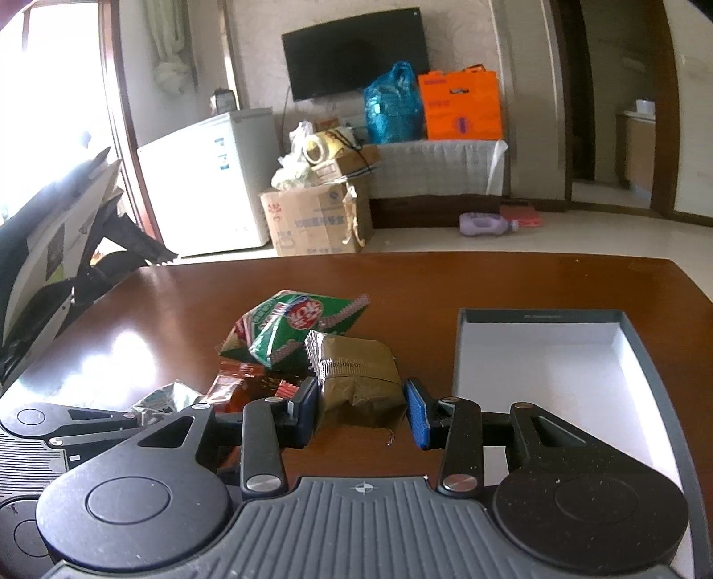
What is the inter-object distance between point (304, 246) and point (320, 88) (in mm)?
1168

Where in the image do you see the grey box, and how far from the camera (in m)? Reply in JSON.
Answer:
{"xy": [633, 356], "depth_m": 0.222}

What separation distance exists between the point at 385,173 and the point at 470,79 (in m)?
0.727

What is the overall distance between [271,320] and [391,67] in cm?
207.4

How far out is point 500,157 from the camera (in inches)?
59.86

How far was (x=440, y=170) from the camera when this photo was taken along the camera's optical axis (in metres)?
1.694

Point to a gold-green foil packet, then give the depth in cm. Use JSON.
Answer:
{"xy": [357, 374], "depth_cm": 13.8}

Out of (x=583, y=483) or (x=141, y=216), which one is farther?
(x=141, y=216)

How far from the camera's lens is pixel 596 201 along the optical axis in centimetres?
204.4

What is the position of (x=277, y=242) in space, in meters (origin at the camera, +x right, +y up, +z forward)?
(-0.482, 0.334, 1.773)

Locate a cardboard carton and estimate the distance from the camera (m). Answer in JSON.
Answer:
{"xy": [312, 218], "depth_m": 1.619}

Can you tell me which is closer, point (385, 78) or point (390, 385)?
point (390, 385)

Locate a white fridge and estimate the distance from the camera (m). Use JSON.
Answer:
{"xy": [210, 183], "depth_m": 1.809}

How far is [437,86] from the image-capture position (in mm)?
1432

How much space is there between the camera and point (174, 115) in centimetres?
202.8

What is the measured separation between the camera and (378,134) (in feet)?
5.736

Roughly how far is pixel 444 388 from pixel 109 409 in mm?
384

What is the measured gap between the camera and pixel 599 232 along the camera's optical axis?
1.601 meters

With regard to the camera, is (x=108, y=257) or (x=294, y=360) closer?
(x=294, y=360)

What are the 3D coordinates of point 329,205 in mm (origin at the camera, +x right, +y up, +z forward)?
(-169, 470, 1549)

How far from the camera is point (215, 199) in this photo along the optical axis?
1870mm
